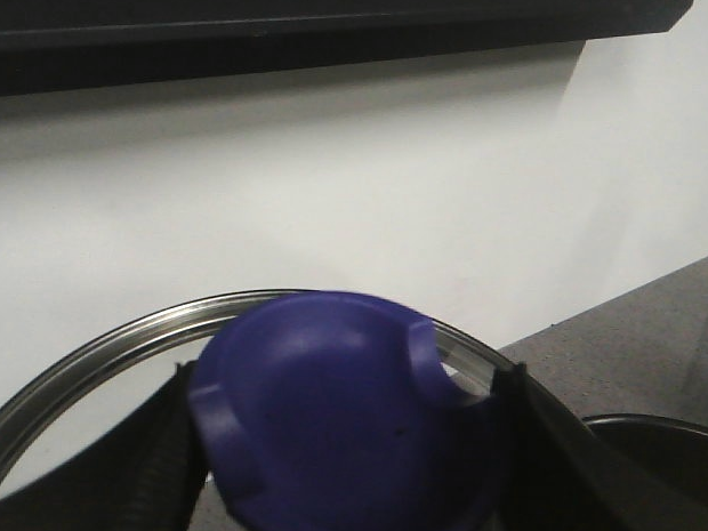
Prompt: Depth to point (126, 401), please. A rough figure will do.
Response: 14 in

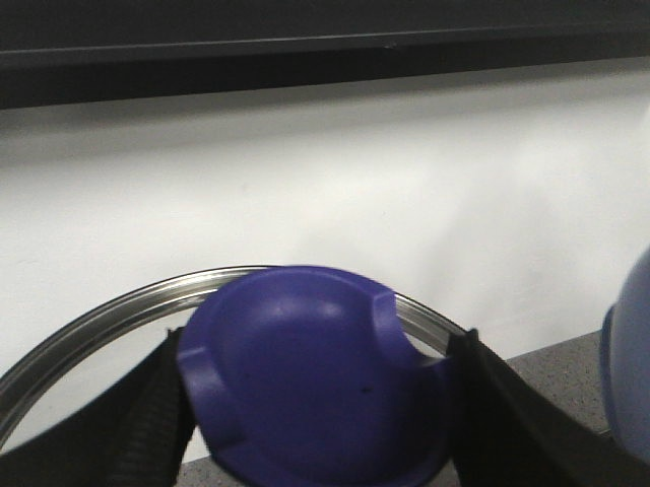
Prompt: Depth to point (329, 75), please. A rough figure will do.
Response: 10 in

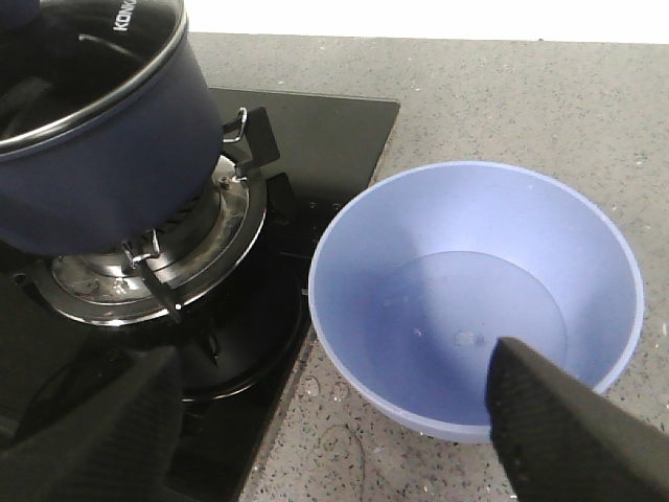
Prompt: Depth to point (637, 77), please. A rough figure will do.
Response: 16 in

